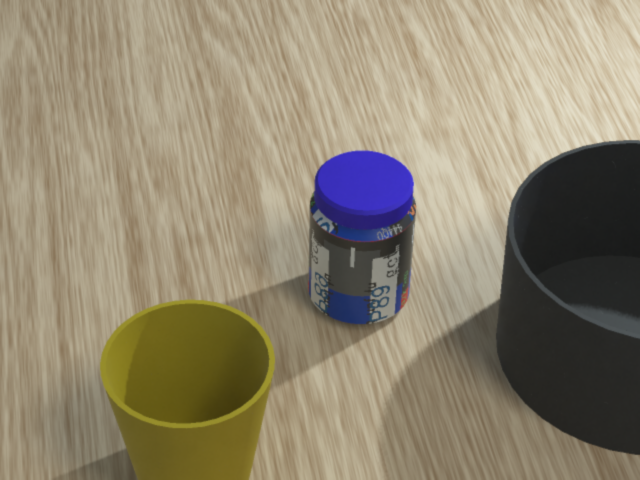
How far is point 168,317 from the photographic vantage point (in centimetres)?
81.0

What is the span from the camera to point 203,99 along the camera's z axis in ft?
3.561

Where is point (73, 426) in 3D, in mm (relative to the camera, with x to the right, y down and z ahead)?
(-141, 107, 857)

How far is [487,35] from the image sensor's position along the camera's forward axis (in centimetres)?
115.2

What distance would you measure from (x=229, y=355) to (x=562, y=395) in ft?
0.620

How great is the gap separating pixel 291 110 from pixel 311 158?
56 millimetres

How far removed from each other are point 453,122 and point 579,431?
0.297 metres

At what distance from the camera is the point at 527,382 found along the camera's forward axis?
864 mm

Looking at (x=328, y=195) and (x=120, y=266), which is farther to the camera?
(x=120, y=266)

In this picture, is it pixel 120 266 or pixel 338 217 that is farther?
pixel 120 266

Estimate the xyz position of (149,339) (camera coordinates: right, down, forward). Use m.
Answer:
(-0.092, 0.054, 0.811)

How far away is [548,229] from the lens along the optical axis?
0.929 m

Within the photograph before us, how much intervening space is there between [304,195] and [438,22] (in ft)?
0.760

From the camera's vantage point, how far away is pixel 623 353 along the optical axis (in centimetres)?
79.6

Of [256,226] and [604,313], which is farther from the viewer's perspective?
[256,226]

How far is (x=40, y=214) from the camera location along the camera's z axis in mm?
990

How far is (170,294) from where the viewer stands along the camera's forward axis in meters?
0.937
